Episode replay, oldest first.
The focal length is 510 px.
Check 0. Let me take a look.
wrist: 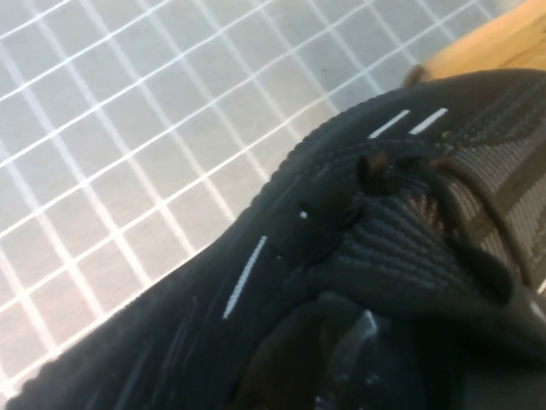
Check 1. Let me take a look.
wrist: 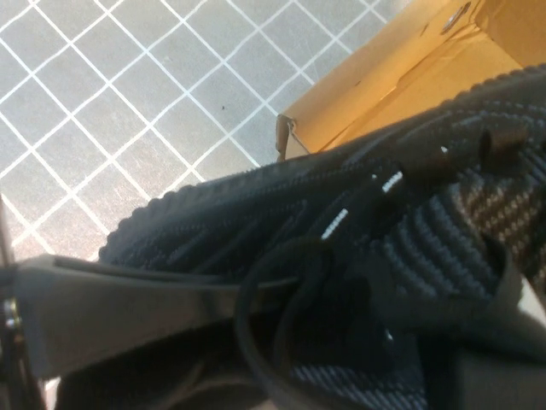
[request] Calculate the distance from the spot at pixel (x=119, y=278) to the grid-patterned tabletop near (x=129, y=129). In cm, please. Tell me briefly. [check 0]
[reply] Looks like 12 cm.
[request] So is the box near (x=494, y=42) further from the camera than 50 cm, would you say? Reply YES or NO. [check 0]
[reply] NO
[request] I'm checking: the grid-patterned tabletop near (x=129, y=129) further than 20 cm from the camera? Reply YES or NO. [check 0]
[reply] YES
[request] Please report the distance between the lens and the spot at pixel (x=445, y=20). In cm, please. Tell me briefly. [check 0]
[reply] Around 44 cm.
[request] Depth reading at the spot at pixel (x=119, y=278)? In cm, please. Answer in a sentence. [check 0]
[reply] The spot at pixel (x=119, y=278) sits about 39 cm away.
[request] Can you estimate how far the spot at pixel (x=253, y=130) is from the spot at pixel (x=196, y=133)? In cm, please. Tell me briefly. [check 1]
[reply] Looks like 4 cm.
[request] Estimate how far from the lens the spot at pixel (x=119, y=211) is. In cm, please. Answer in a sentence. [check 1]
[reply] That's 39 cm.
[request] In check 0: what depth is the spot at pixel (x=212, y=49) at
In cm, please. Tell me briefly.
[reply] Roughly 43 cm.
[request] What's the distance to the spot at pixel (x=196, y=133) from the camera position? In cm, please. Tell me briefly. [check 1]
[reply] 40 cm from the camera.
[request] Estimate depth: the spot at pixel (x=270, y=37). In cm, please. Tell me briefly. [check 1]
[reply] Maybe 42 cm.
